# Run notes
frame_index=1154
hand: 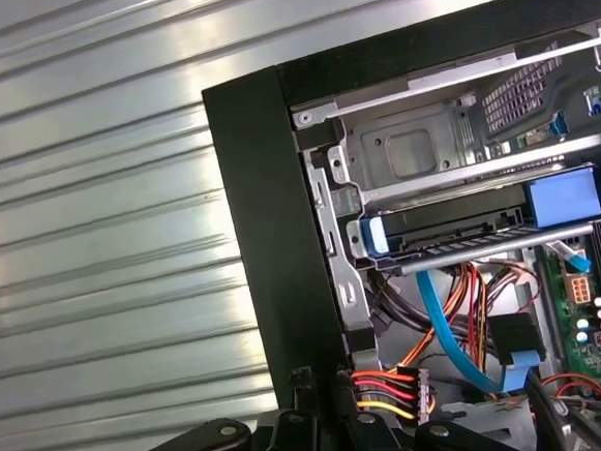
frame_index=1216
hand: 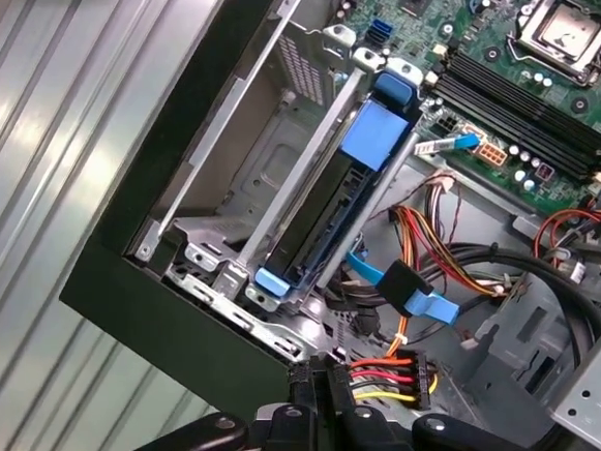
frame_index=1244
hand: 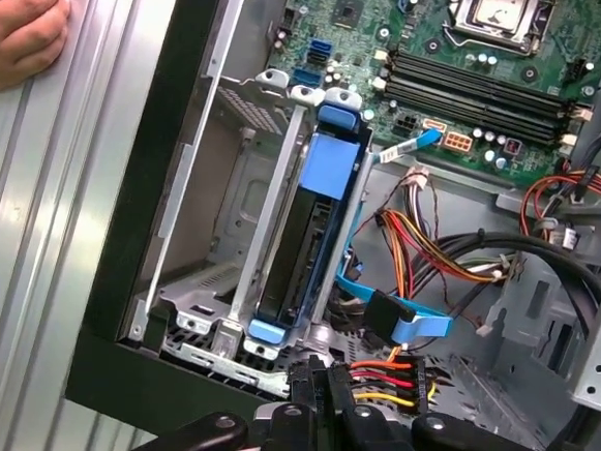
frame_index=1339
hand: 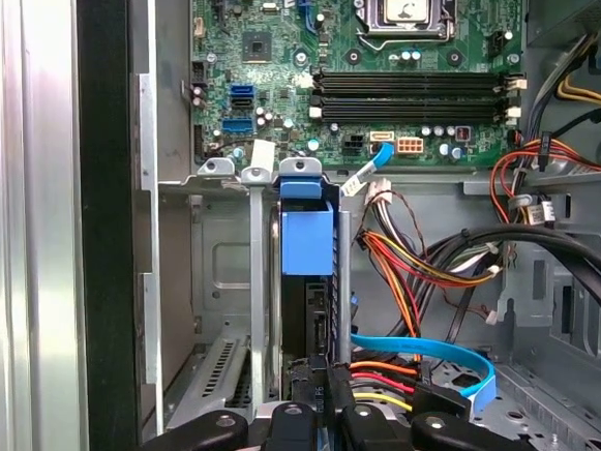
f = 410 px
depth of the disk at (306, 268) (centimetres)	17.1
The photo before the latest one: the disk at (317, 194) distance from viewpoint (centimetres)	19.7
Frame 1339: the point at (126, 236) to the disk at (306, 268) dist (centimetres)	7.2
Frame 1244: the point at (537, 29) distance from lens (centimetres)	31.3
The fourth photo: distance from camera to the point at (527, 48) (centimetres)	32.1
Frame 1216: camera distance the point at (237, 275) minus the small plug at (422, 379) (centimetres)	2.7
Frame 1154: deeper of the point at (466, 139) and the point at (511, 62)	point at (466, 139)
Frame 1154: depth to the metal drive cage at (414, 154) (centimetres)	34.1
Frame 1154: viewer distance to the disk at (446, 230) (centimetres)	19.4
